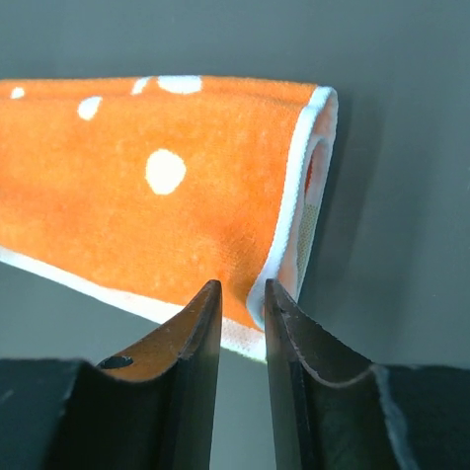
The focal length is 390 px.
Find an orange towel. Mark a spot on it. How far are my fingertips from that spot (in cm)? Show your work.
Where the fingertips would meet: at (243, 288), depth ≈ 14.9 cm
Orange towel: at (130, 191), depth ≈ 19.9 cm
Forward = object depth - fingertip depth = 19.9 - 14.9 = 5.0 cm
Right of the fingertips ≈ -5.9 cm
Down from the fingertips ≈ -4.3 cm
Straight-line distance = sqrt(forward^2 + right^2 + down^2) = sqrt(5.0^2 + (-5.9)^2 + (-4.3)^2) = 8.8 cm
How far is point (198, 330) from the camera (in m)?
0.094
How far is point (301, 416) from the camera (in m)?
0.057
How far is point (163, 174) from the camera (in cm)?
19.0
